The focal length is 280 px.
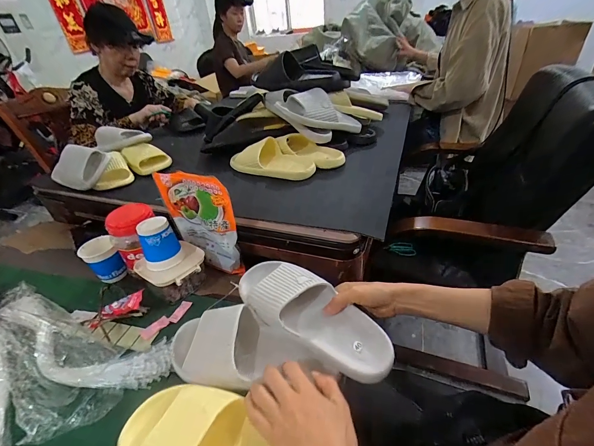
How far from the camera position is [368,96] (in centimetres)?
106.7

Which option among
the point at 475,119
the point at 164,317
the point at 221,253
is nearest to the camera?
the point at 164,317

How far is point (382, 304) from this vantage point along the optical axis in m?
0.420

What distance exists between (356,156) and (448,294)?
0.523m

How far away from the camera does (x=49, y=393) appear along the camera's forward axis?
0.396 m

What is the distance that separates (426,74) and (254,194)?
139.0cm

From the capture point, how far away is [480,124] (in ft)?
4.192

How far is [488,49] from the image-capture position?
3.364 ft

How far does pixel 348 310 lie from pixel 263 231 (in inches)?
9.42

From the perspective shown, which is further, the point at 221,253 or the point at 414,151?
the point at 414,151

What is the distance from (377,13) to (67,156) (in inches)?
60.85

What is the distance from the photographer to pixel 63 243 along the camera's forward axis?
831mm

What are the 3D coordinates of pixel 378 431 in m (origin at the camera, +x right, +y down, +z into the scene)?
(0.127, 0.327, 0.446)

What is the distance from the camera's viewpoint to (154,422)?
1.085 ft

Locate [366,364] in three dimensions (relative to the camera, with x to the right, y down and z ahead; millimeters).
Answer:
(90, 184, 368)

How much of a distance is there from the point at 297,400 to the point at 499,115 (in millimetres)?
1515

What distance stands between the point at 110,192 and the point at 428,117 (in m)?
1.194

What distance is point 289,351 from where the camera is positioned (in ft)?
1.364

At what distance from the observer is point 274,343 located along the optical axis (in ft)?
1.394

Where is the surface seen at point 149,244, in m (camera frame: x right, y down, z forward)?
(-0.263, 0.038, 0.505)

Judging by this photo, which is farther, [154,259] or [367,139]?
[367,139]

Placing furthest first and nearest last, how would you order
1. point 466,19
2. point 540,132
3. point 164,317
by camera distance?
point 466,19
point 540,132
point 164,317

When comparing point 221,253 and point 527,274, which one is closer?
point 221,253
